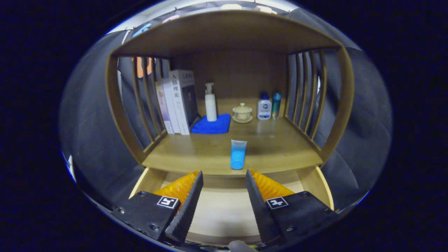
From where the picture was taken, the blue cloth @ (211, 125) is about 434 millimetres away.
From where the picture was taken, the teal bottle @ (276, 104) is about 474 millimetres away.
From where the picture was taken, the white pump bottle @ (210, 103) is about 464 millimetres away.
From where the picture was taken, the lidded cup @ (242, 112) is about 443 millimetres away.
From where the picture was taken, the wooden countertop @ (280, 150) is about 292 millimetres away.
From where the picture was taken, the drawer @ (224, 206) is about 240 millimetres away.
